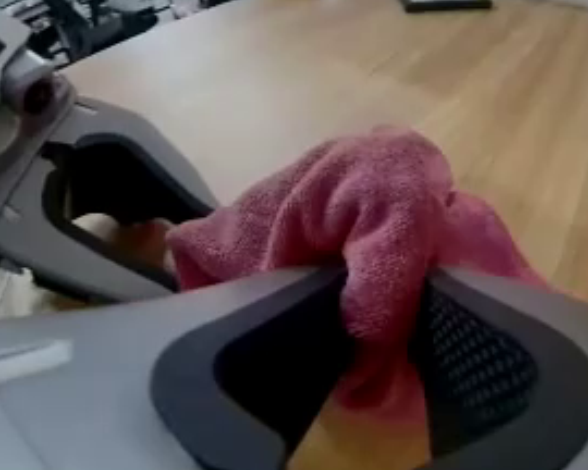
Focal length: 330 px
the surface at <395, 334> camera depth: 10.3 centimeters
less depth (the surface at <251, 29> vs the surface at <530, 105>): the surface at <530, 105>
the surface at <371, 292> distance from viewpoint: 9.9 centimeters
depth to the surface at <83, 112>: 18.1 centimeters
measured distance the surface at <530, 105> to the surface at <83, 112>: 34.7 centimeters
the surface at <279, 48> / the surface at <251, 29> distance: 12.4 centimeters
